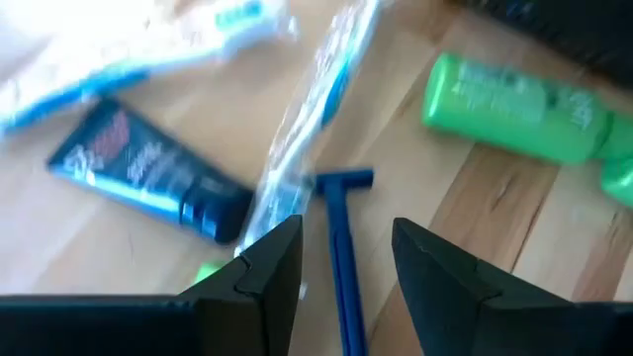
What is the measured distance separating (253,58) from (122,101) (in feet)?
0.237

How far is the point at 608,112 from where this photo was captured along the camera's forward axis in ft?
0.485

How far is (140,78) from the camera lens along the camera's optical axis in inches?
6.40

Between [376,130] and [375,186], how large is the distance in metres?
0.031

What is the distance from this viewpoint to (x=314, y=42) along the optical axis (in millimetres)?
182

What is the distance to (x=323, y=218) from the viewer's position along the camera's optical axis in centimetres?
15.3

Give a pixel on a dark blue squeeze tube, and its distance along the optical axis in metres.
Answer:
(149, 185), 0.138 metres

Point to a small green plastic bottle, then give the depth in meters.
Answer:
[514,99], 0.146 meters

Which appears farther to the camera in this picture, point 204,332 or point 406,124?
point 406,124

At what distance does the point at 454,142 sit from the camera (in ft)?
0.547

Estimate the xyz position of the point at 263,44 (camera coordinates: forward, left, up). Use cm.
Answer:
(18.0, 3.1, 7.7)

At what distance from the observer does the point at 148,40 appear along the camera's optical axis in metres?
0.179

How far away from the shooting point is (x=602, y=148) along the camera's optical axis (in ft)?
0.488

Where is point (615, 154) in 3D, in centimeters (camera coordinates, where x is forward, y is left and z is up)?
(14.9, -14.0, 1.2)

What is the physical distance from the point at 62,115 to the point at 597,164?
0.903ft

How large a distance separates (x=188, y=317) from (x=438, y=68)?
159 mm

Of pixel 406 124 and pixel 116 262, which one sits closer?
pixel 116 262

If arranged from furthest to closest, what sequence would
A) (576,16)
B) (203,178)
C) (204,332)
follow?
1. (576,16)
2. (203,178)
3. (204,332)

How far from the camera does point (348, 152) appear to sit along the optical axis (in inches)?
6.44

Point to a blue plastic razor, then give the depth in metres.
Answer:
[341, 242], 0.142 metres
